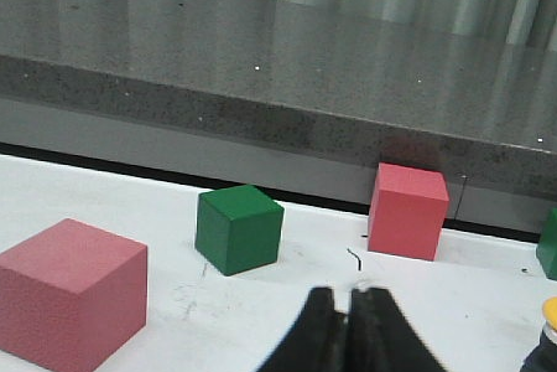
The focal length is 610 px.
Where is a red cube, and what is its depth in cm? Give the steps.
Pixel: (67, 289)
Edges: (42, 365), (90, 225)
Apparent size = √((90 - 42)² + (365 - 225)²) = 148 px
Physical size ≈ 8.3 cm
Depth = focal length · physical size / apparent size = 610 · 8.3 / 148 = 34.2 cm
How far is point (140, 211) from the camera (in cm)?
52.3
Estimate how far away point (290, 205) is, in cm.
57.8
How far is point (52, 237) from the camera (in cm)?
35.6
